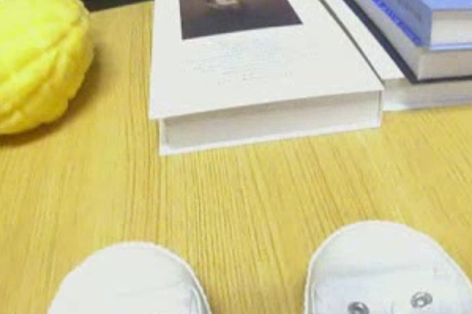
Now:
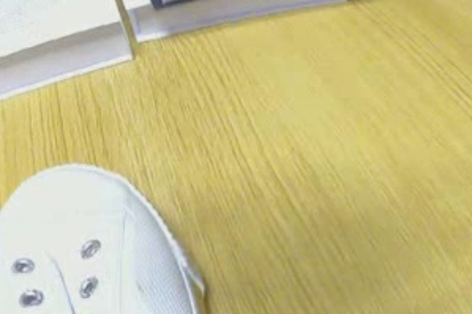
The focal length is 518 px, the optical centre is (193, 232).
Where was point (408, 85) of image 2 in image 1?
out of view
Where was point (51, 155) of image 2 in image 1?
[316, 206]
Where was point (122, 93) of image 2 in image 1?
[378, 158]
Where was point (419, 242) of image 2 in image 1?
out of view
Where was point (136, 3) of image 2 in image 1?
[387, 74]
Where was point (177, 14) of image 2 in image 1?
[424, 92]
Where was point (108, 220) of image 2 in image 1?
[442, 276]
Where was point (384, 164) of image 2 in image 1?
out of view
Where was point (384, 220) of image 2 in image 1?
out of view
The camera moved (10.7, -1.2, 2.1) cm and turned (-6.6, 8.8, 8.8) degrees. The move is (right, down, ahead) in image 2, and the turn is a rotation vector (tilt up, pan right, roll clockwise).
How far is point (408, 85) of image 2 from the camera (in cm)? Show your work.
Same point in image 1: out of view, so can't triangulate
Depth by eye ≈ 29.1 cm
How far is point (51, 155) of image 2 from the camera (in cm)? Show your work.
Same point in image 1: (316, 206)
Lens distortion: too large to triangulate
Depth by eye ≈ 29.5 cm
